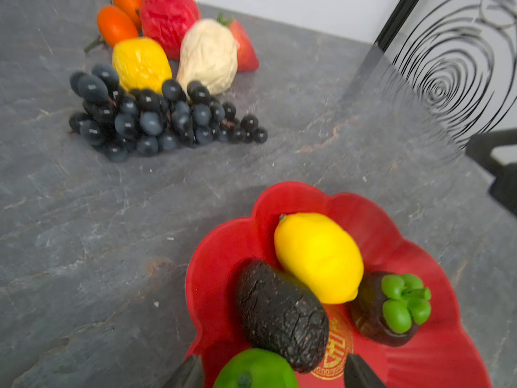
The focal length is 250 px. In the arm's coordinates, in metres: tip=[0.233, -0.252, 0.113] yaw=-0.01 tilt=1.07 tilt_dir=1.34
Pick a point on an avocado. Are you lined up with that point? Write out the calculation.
Avocado: pixel (281, 310)
Where the gripper would land if it went straight down: (245, 369)
Error right in the image ≈ 0.027 m
Error up in the image ≈ 0.033 m
Image right, in the arm's axes = (cos(yaw), sin(yaw)) = (cos(-0.01), sin(-0.01)) = (1.000, -0.010)
Image up, in the arm's axes = (-sin(yaw), cos(yaw)) = (0.010, 1.000)
Move = error right · image right + error up · image up = 0.027 · (1.000, -0.010) + 0.033 · (0.010, 1.000) = (0.027, 0.033) m
Target = tip + move = (0.233, -0.252) + (0.027, 0.033) = (0.260, -0.219) m
Distance to move = √(0.027² + 0.033²) = 0.043 m
Lined up (within 0.02 m)? 0.043 ≥ 0.02, so no
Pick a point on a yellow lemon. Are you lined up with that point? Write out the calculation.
Yellow lemon: pixel (317, 250)
Where the gripper would land if it went straight down: (245, 369)
Error right in the image ≈ 0.054 m
Error up in the image ≈ 0.077 m
Image right, in the arm's axes = (cos(yaw), sin(yaw)) = (cos(-0.01), sin(-0.01)) = (1.000, -0.010)
Image up, in the arm's axes = (-sin(yaw), cos(yaw)) = (0.010, 1.000)
Move = error right · image right + error up · image up = 0.054 · (1.000, -0.010) + 0.077 · (0.010, 1.000) = (0.055, 0.076) m
Target = tip + move = (0.233, -0.252) + (0.055, 0.076) = (0.288, -0.176) m
Distance to move = √(0.055² + 0.076²) = 0.094 m
Lined up (within 0.02 m)? 0.094 ≥ 0.02, so no
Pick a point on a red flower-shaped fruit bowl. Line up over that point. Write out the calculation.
Red flower-shaped fruit bowl: pixel (432, 371)
Where the gripper would land if it went straight down: (245, 369)
Error right in the image ≈ 0.183 m
Error up in the image ≈ 0.004 m
Image right, in the arm's axes = (cos(yaw), sin(yaw)) = (cos(-0.01), sin(-0.01)) = (1.000, -0.010)
Image up, in the arm's axes = (-sin(yaw), cos(yaw)) = (0.010, 1.000)
Move = error right · image right + error up · image up = 0.183 · (1.000, -0.010) + 0.004 · (0.010, 1.000) = (0.183, 0.002) m
Target = tip + move = (0.233, -0.252) + (0.183, 0.002) = (0.416, -0.250) m
Distance to move = √(0.183² + 0.002²) = 0.183 m
Lined up already (within 0.02 m)? 0.183 ≥ 0.02, so no
